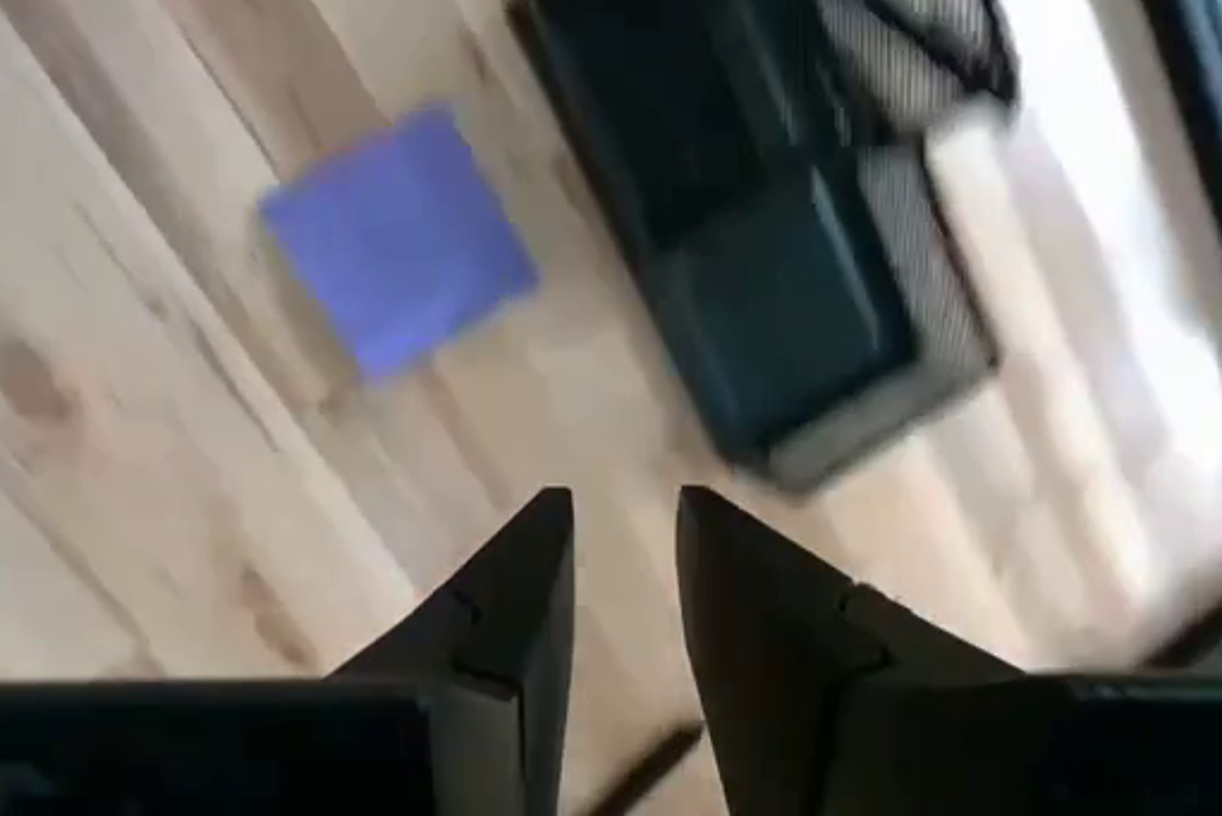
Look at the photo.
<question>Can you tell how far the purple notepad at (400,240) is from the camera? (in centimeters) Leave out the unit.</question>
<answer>28.6</answer>
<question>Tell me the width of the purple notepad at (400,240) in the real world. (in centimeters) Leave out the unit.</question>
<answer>7.7</answer>
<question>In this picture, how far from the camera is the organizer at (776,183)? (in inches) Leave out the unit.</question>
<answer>12.4</answer>
